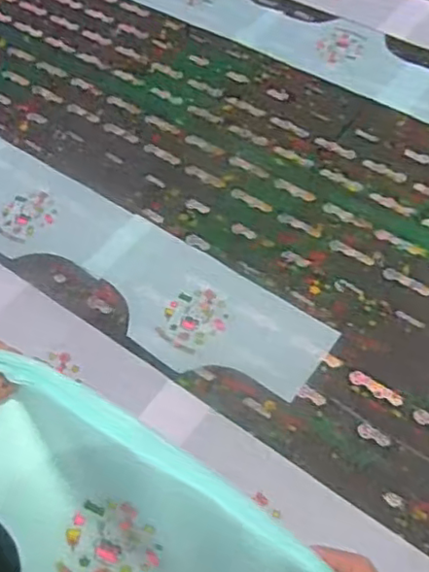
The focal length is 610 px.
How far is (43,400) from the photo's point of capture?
0.41 meters

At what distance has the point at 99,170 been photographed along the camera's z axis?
885 mm

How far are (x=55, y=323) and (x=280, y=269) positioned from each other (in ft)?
0.95

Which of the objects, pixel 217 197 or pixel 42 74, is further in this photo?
pixel 42 74

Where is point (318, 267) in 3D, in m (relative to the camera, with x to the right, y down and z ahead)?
(0.128, -0.022, 0.790)

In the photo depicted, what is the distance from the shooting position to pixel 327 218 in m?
0.84

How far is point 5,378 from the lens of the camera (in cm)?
40.2

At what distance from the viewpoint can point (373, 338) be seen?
731 millimetres

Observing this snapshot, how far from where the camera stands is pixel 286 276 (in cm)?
78.1

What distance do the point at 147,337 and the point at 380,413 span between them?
274mm

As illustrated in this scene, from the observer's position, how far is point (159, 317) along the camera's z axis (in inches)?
29.21

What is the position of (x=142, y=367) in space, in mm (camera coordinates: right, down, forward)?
(-84, 95, 698)

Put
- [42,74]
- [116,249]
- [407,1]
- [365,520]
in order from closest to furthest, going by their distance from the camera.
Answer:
1. [365,520]
2. [116,249]
3. [42,74]
4. [407,1]

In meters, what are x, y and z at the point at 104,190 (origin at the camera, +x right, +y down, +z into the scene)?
(-0.156, -0.133, 0.862)

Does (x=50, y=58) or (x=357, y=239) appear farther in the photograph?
(x=50, y=58)

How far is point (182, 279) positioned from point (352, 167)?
30.7 centimetres

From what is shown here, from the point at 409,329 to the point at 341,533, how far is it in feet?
0.85

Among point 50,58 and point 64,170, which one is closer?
point 64,170

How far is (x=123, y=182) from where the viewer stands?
873 millimetres

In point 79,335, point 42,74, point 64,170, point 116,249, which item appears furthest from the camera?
point 42,74

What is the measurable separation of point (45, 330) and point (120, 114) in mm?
412

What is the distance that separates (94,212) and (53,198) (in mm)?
67

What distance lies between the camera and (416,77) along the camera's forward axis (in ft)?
3.37
